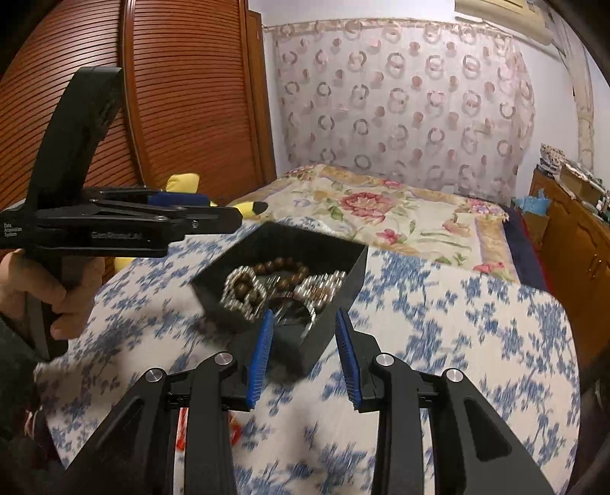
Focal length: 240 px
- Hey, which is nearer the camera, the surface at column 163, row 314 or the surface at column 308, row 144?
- the surface at column 163, row 314
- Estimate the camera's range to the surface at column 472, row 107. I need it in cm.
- 119.7 centimeters
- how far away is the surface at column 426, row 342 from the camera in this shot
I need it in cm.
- 19.1 centimeters
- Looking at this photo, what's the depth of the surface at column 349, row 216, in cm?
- 98.2 centimeters
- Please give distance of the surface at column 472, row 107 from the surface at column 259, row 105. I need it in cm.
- 161.1 centimeters
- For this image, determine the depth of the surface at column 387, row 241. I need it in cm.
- 81.0 centimeters
